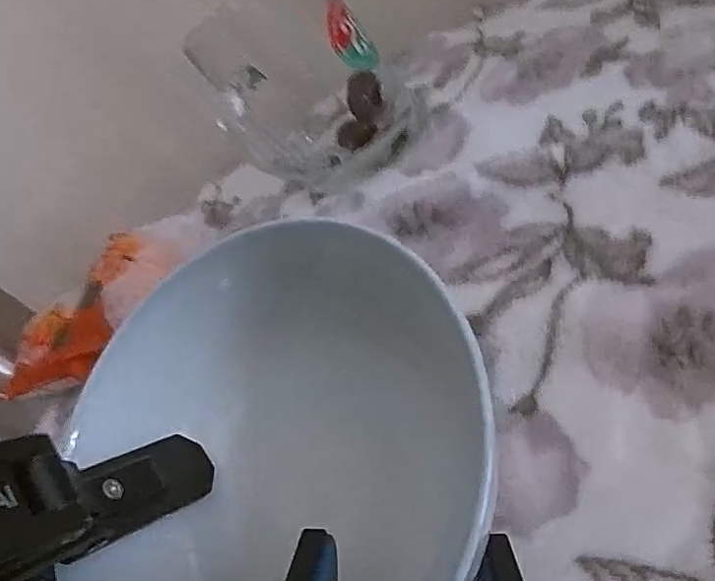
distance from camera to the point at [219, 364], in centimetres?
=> 15 cm
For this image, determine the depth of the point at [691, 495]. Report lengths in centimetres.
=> 14 cm
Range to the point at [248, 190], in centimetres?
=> 41 cm
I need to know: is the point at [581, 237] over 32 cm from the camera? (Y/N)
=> N
